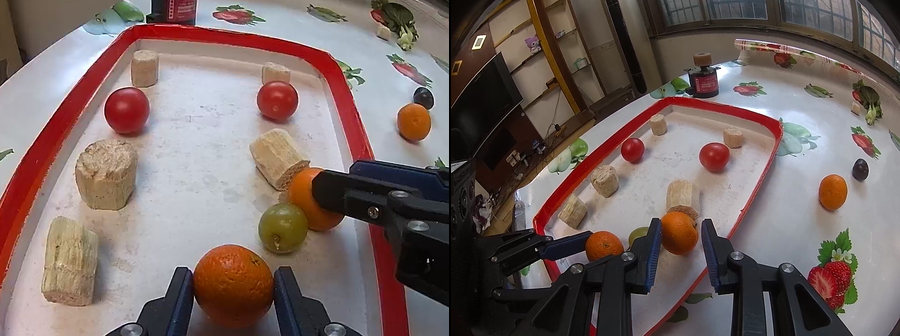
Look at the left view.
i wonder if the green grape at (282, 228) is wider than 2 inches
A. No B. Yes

A

